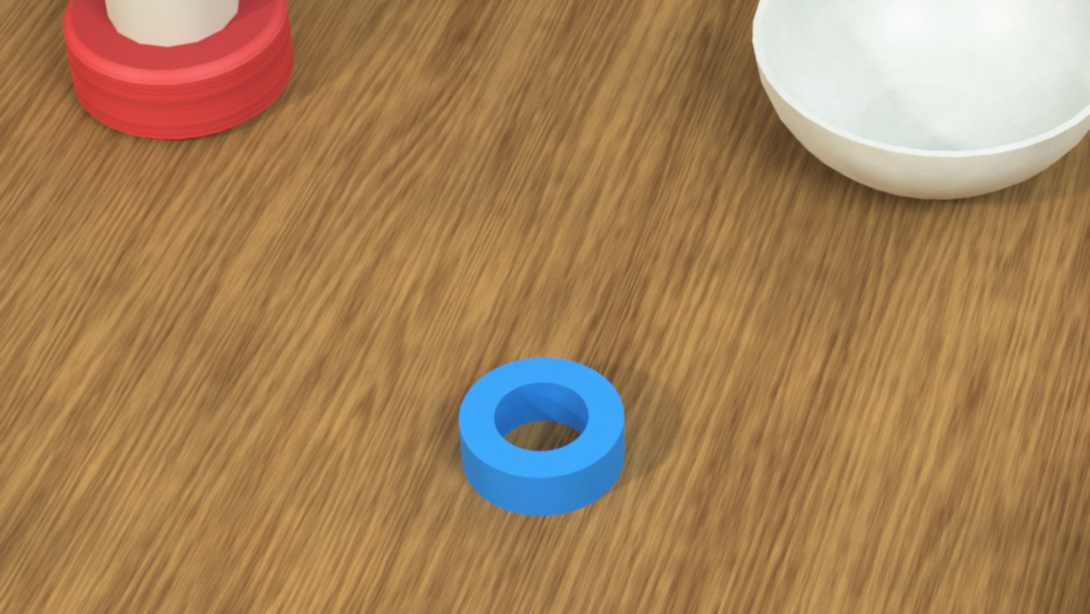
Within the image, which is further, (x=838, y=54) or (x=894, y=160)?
(x=838, y=54)

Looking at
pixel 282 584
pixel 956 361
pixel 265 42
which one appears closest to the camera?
pixel 282 584

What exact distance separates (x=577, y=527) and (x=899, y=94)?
0.249m

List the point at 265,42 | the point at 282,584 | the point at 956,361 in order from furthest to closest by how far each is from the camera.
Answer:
the point at 265,42
the point at 956,361
the point at 282,584

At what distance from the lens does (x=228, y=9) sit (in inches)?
41.59

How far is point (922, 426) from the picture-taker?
0.944 metres

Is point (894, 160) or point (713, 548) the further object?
point (894, 160)

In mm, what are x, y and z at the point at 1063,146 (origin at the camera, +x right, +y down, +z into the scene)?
(186, -57, 986)

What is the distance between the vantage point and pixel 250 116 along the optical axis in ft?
3.495

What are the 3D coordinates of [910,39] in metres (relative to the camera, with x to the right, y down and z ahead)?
(0.143, -0.105, 1.076)

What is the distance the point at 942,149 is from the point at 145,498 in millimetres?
330

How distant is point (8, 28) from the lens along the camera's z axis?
1117 millimetres

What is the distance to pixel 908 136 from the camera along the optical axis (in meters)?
1.046

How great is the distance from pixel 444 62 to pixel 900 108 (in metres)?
0.182

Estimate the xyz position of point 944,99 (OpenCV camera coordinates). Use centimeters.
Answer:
(15.4, -8.0, 106.1)

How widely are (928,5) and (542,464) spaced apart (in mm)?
281

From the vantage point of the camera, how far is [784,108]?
998mm

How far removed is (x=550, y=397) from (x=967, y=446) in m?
0.143

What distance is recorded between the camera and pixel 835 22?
106.8cm

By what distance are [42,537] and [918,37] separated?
39.6cm

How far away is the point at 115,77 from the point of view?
3.423 ft

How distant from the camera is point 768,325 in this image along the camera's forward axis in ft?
3.219
